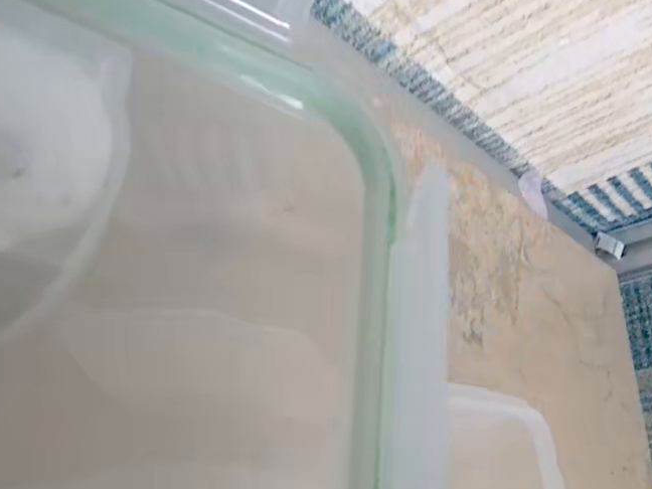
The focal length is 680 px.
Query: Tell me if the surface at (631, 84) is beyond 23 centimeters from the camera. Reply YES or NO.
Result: YES
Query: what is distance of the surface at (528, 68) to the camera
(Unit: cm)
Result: 32.1 centimeters or so.
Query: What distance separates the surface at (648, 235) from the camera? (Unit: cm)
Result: About 48.1 centimeters.
